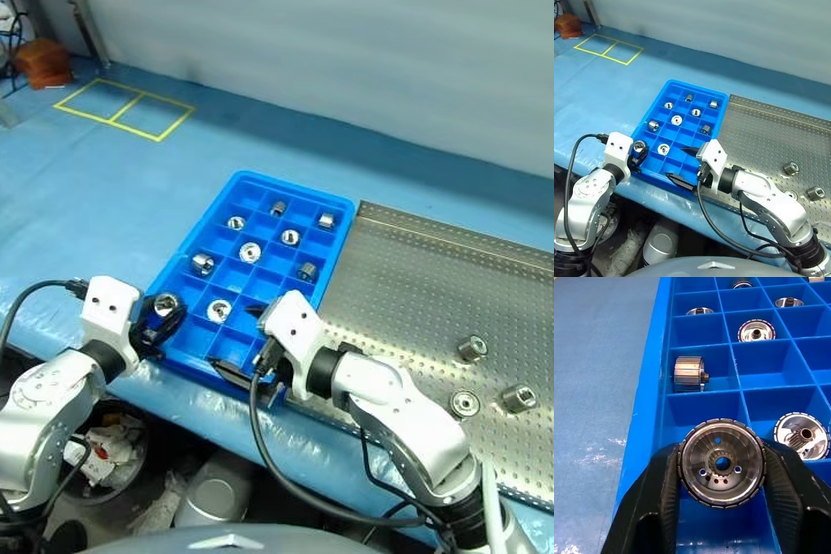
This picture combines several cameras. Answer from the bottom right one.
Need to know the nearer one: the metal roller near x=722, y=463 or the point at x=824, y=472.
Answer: metal roller near x=722, y=463
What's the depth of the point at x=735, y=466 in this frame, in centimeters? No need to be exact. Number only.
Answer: 10
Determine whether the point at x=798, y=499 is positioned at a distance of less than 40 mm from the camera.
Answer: Nope.
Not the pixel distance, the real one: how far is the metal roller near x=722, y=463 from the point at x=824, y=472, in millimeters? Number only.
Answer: 67
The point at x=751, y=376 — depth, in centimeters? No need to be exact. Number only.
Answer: 21
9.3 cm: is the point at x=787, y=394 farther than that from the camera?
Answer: Yep.
